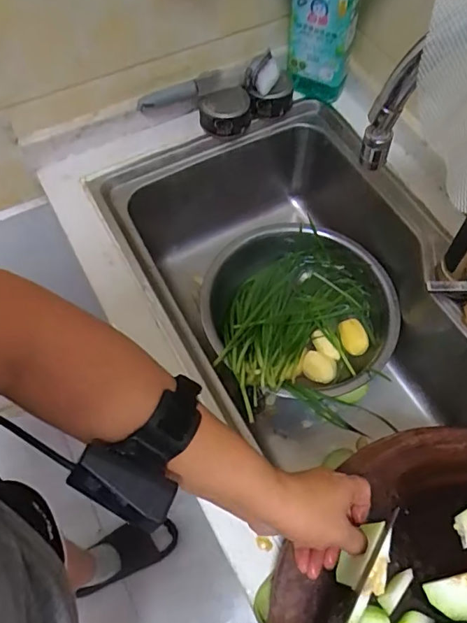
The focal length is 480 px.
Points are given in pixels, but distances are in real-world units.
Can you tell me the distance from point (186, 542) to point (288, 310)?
2.472 feet

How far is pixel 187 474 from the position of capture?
1.192 ft

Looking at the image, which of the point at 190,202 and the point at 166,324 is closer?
the point at 166,324

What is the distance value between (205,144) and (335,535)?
0.628 metres

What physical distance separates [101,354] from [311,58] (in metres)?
0.668

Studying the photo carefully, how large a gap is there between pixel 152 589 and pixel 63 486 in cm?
34.4

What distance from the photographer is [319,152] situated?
34.12 inches

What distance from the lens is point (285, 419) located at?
787 millimetres

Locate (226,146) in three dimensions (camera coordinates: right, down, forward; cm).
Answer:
(-1.1, -27.9, 81.6)

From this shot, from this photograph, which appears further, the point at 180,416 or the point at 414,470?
the point at 414,470

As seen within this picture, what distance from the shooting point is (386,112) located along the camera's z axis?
0.374 meters

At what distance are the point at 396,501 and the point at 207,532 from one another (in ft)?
2.898

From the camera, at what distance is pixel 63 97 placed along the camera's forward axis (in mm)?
707

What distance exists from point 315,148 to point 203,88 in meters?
0.223

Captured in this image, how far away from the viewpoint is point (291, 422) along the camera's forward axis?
783mm

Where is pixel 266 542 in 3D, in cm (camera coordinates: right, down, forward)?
(3.5, 24.7, 51.0)

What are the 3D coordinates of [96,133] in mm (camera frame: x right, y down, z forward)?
(-212, -277, 768)

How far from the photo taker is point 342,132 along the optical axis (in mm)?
867

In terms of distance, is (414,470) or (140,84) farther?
(140,84)

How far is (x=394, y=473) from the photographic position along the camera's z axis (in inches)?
19.51

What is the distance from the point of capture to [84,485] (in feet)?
1.076

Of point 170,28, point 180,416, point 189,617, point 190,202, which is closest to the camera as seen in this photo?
point 180,416

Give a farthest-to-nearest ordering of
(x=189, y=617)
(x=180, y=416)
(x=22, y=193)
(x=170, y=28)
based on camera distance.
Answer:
(x=189, y=617) → (x=22, y=193) → (x=170, y=28) → (x=180, y=416)
